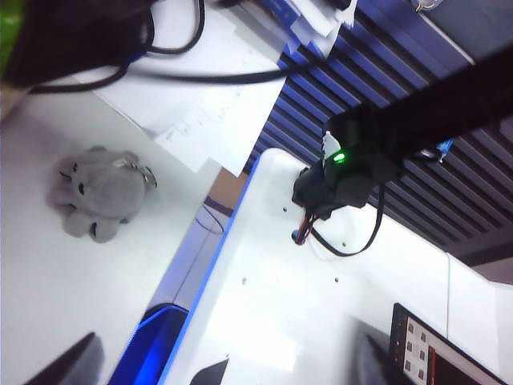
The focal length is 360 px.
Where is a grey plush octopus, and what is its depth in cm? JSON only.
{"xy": [106, 184], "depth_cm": 30.3}
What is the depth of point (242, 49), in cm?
52.7
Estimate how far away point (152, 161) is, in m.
0.391
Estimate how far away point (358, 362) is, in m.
0.410
